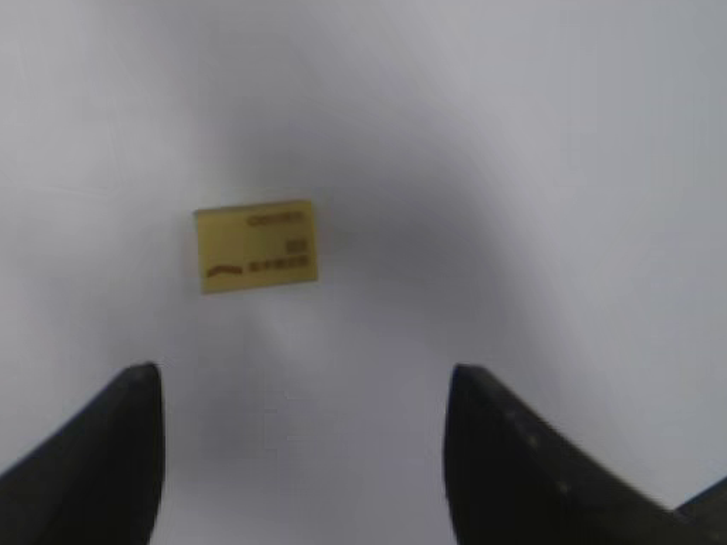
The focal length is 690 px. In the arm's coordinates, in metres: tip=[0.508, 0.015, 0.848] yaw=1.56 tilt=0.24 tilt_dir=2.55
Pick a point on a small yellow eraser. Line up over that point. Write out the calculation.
Small yellow eraser: at (252, 247)
Spot straight below the gripper: (263, 308)
Gap right in the picture ≈ -0.003 m
Gap up in the picture ≈ 0.020 m
Picture right, in the arm's axes = (cos(yaw), sin(yaw)) = (cos(1.56), sin(1.56)) = (0.011, 1.000)
Picture up, in the arm's axes = (-sin(yaw), cos(yaw)) = (-1.000, 0.011)
Move = gap right · picture right + gap up · picture up = -0.003 · (0.011, 1.000) + 0.020 · (-1.000, 0.011) = (-0.020, -0.003) m
Target = tip + move = (0.508, 0.015) + (-0.020, -0.003) = (0.488, 0.012) m
Distance to move = √((-0.020)² + (-0.003)²) = 0.02022 m
Already lined up (within 0.02 m)? 0.02022 ≥ 0.02, so no
